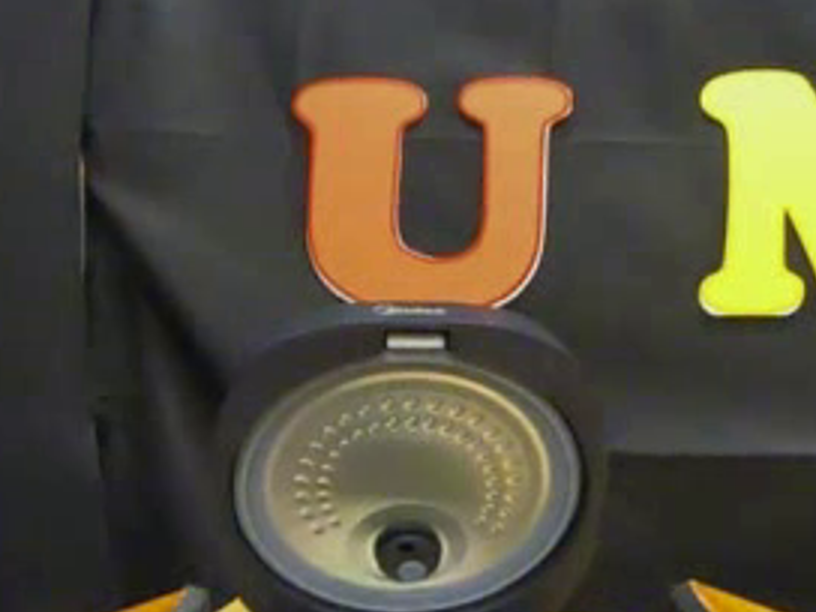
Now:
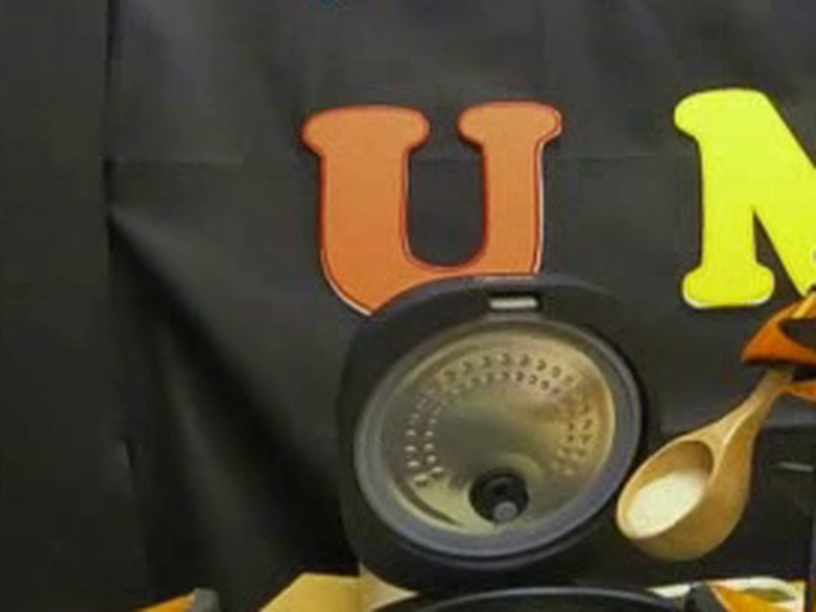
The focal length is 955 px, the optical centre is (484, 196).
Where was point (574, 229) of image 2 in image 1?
[581, 221]
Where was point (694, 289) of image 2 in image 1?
[712, 295]
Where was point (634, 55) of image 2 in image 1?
[659, 28]
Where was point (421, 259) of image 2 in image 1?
[413, 247]
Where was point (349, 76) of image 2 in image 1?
[345, 44]
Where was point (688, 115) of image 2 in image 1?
[716, 97]
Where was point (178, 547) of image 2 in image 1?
[150, 540]
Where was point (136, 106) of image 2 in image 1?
[123, 74]
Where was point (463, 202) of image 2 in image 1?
[461, 186]
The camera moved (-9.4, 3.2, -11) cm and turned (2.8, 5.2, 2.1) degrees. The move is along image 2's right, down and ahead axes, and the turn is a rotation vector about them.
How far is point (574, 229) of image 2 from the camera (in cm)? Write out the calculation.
Match in image 1: (581, 221)
Lens distortion: small
Corrected for the turn = (581, 221) rotated by (-2.8, -5.2, -2.1) degrees = (496, 266)
Parallax in x = 496 - 574 = -78 px
Pixels from centre = 496 - 484 = 12 px
Depth = (focal length * move right - pixels from centre * move ahead) / parallax = (955 * (-9.4) - 12 * (-11)) / (-78) = (-8977 - (-132)) / (-78) = -8845 / (-78) = 113.4 cm
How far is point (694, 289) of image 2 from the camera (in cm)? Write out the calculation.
Match in image 1: (712, 295)
Lens distortion: too large to triangulate
Depth: about 111.5 cm
